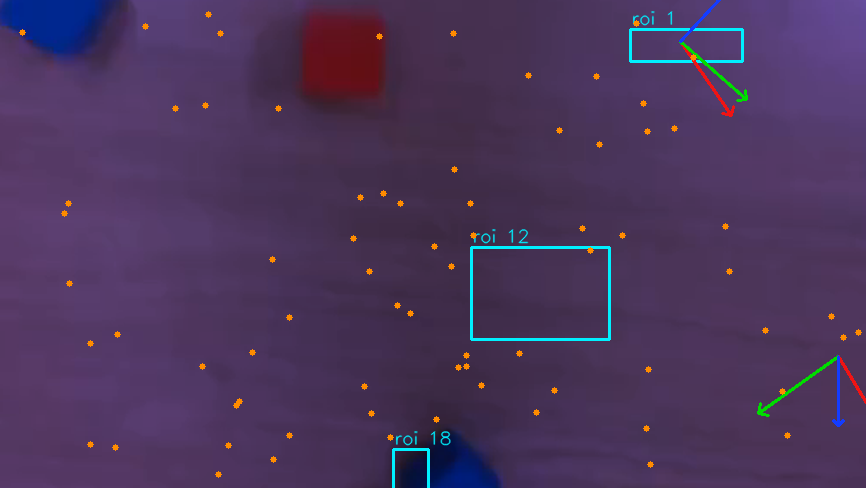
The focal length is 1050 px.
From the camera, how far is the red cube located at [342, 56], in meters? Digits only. 0.320
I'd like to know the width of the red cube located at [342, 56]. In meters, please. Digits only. 0.026
